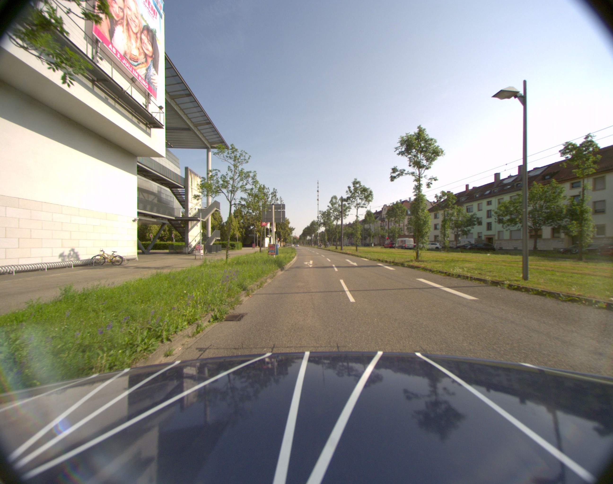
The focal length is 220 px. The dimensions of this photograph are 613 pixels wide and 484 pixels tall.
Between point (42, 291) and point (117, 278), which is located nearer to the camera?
point (42, 291)

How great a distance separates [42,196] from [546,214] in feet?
154

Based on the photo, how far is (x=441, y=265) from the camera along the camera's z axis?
12.1 m

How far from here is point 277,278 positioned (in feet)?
33.3

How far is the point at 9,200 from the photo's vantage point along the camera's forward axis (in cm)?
959

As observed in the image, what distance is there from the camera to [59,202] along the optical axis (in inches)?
459

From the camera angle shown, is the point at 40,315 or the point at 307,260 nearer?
the point at 40,315

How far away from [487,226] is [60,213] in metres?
59.7

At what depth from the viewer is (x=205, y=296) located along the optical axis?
566cm

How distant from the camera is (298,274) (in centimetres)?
1134

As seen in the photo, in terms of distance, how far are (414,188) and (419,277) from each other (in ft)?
21.4

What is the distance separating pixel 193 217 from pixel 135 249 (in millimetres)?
10470

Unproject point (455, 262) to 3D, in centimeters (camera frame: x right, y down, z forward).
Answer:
(922, 115, 1347)

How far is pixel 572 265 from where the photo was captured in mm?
11850

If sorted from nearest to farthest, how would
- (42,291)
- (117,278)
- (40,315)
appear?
(40,315), (42,291), (117,278)

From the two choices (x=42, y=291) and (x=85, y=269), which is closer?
(x=42, y=291)

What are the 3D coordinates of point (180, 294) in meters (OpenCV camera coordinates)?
(-3.45, 1.36, 5.82)

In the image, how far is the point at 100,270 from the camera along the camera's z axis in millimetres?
11759

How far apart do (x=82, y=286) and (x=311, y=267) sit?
34.6ft

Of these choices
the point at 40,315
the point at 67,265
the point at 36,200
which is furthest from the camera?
the point at 67,265

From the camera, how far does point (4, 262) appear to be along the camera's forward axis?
9418 mm

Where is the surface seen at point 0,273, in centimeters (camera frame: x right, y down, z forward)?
(-1310, 126, 918)

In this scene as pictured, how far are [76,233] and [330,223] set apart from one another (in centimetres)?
4202
